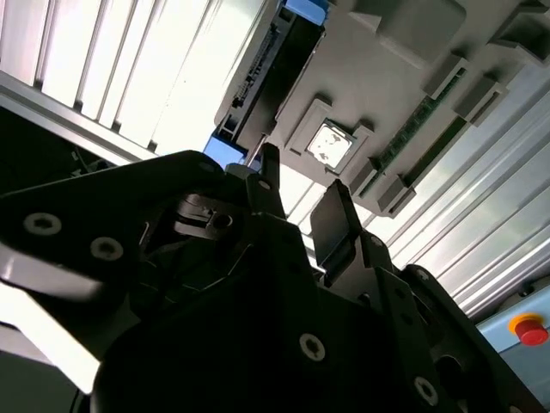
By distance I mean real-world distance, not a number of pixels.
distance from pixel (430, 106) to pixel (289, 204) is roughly 169 mm
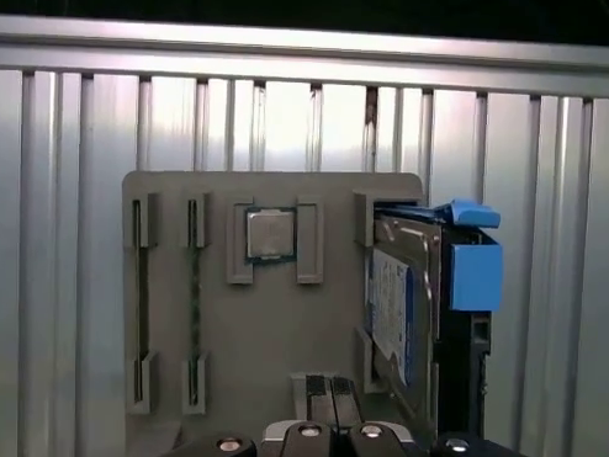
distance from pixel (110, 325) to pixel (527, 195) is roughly 316 mm
